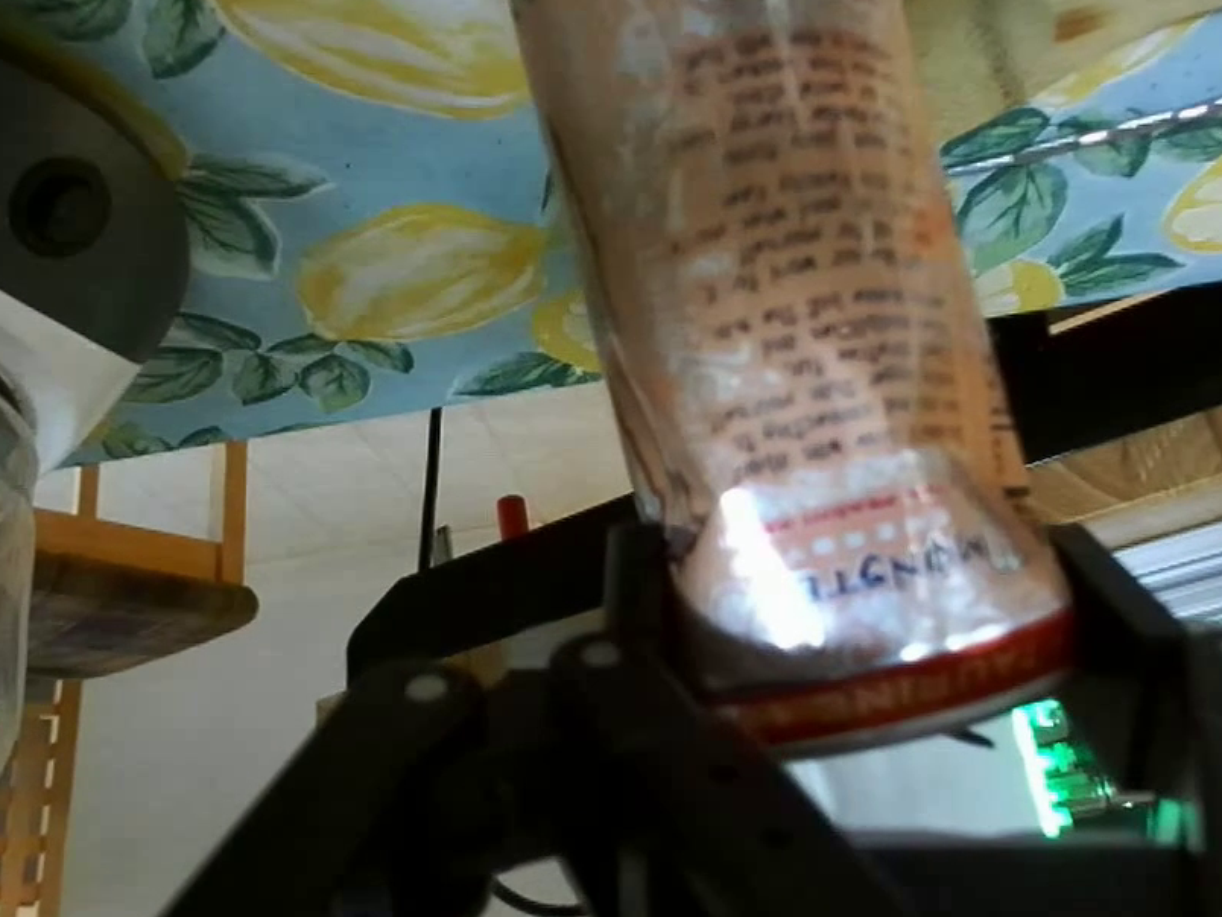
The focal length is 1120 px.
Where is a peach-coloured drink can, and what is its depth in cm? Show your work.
Position in the image: (821, 449)
Edge pixels: (597, 342), (956, 242)
Span in pixels = √((956 - 597)² + (342 - 242)²) = 373 px
Real span ≈ 5.0 cm
Distance from the camera = focal length × real span / span in pixels = 1120 × 5.0 / 373 = 15.0 cm
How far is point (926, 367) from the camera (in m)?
0.141
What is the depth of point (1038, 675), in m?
0.137
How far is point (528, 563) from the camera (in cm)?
62.3
